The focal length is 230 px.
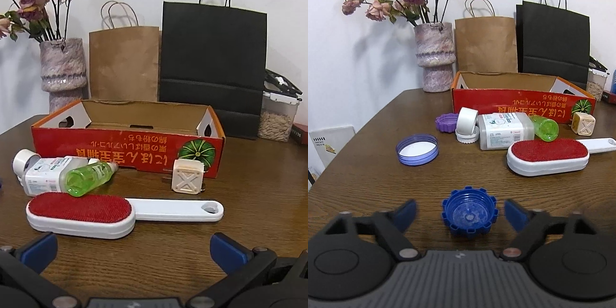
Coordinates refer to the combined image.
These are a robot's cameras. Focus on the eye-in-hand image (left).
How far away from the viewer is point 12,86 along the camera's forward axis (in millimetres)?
742

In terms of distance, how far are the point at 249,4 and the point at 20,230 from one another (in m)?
0.748

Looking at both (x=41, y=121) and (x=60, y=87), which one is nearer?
(x=41, y=121)

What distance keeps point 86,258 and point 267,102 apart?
1.784 ft

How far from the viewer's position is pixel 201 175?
0.322 metres

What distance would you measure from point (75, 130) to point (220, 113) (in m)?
0.359

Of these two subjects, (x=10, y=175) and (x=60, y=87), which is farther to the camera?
(x=60, y=87)

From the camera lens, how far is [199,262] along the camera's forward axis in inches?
8.76

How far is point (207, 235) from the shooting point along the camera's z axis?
0.261 metres

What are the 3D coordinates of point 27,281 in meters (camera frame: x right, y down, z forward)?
(-0.039, 0.039, 0.057)

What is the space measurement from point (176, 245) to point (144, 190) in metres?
0.115

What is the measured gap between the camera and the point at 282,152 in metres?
0.508

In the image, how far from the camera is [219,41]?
50.0cm

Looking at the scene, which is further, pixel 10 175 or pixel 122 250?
pixel 10 175

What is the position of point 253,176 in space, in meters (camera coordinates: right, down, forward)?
(0.180, 0.037, 0.394)

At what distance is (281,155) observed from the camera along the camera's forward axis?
48.9 centimetres

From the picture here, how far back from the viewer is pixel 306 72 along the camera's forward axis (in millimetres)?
580

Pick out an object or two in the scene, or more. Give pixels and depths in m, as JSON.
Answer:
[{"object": "brown paper bag", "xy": [124, 62], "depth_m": 0.596}, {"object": "black bag", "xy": [212, 55], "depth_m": 0.517}, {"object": "red-and-white lint brush", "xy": [81, 212], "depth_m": 0.243}]
